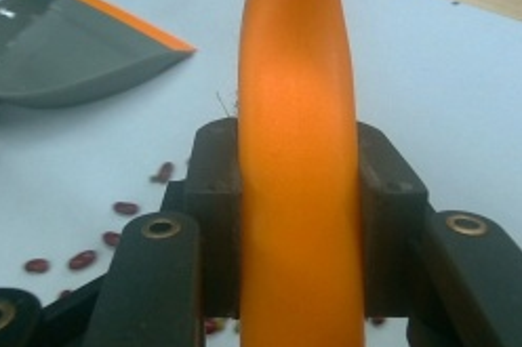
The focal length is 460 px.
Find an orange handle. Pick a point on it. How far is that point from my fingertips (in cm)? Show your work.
Where the fingertips would meet: at (288, 188), depth ~ 11.2 cm
Orange handle: at (299, 219), depth ~ 6.8 cm
Ahead = object depth - fingertip depth = 6.8 - 11.2 = -4.4 cm
Right of the fingertips ~ -0.2 cm
Down from the fingertips ~ 0.2 cm
Total distance = sqrt(ahead**2 + right**2 + down**2) = sqrt((-4.4)**2 + (-0.2)**2 + 0.2**2) = 4.4 cm
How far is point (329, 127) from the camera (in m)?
0.07
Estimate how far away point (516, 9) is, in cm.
38.3
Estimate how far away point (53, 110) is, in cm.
34.4
